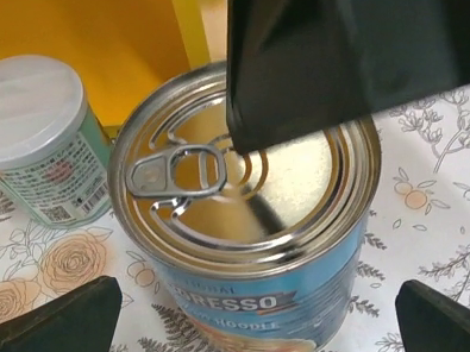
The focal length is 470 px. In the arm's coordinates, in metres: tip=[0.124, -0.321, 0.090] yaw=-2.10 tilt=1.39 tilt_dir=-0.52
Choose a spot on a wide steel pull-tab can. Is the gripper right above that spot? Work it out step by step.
Wide steel pull-tab can: at (250, 238)
Spot straight below the gripper: (252, 293)
Offset right in the image ≈ 0.001 m
Offset up in the image ≈ 0.009 m
Image right, in the arm's axes = (cos(yaw), sin(yaw)) = (cos(-2.10), sin(-2.10)) = (-0.505, -0.863)
Image up, in the arm's axes = (-sin(yaw), cos(yaw)) = (0.863, -0.505)
Move = offset right × image right + offset up × image up = 0.001 × (-0.505, -0.863) + 0.009 × (0.863, -0.505) = (0.007, -0.005) m
Goal = tip + move = (0.124, -0.321) + (0.007, -0.005) = (0.131, -0.326) m
Length of the move = √(0.007² + (-0.005)²) = 0.009 m
Lined up (within 0.02 m)? 0.009 < 0.02, so yes
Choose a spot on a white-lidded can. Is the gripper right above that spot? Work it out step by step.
White-lidded can: at (22, 123)
Spot straight below the gripper: (252, 293)
Offset right in the image ≈ -0.111 m
Offset up in the image ≈ 0.096 m
Image right, in the arm's axes = (cos(yaw), sin(yaw)) = (cos(-2.10), sin(-2.10)) = (-0.505, -0.863)
Image up, in the arm's axes = (-sin(yaw), cos(yaw)) = (0.863, -0.505)
Move = offset right × image right + offset up × image up = -0.111 × (-0.505, -0.863) + 0.096 × (0.863, -0.505) = (0.139, 0.047) m
Goal = tip + move = (0.124, -0.321) + (0.139, 0.047) = (0.263, -0.274) m
Length of the move = √(0.139² + 0.047²) = 0.147 m
Lined up (within 0.02 m)? 0.147 ≥ 0.02, so no
